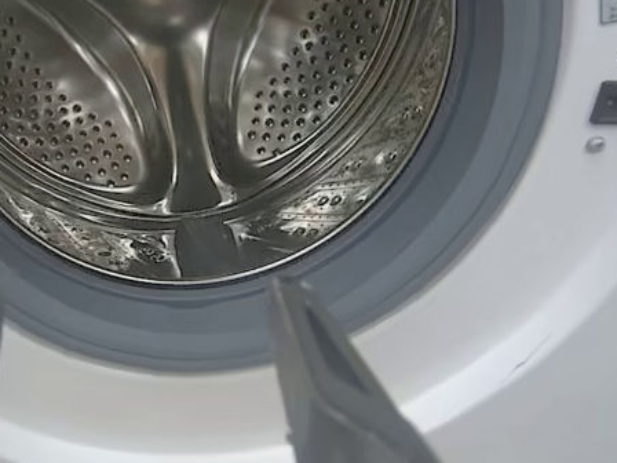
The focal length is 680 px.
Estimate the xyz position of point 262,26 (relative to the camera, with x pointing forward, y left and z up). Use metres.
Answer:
(0.714, 0.049, 0.208)

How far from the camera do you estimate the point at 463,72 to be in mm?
403

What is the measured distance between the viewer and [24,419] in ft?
1.338

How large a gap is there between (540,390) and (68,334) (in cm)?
28.9

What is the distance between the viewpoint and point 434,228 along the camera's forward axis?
0.409m

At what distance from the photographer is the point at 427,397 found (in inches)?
18.18

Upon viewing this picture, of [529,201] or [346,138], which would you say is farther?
[346,138]

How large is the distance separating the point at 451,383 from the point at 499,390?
0.028 meters

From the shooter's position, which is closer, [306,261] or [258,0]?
[306,261]

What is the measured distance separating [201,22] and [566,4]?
0.414 metres

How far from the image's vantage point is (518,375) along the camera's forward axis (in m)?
0.443

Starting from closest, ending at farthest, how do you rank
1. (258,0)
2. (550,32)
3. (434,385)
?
(550,32) → (434,385) → (258,0)

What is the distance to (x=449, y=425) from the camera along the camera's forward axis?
0.453m

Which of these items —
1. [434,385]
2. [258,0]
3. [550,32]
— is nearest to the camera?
[550,32]

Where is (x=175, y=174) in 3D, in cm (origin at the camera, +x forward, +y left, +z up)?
(77.4, 15.1, 6.6)

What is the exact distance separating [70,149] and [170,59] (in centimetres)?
15.0

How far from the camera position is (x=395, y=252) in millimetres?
418

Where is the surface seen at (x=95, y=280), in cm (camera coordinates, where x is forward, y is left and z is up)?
(44.3, 14.2, -3.3)

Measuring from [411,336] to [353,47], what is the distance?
0.406 m

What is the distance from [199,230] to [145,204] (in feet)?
0.257

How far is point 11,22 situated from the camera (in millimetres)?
650

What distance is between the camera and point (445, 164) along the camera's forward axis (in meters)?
0.415

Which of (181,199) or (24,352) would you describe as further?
(181,199)
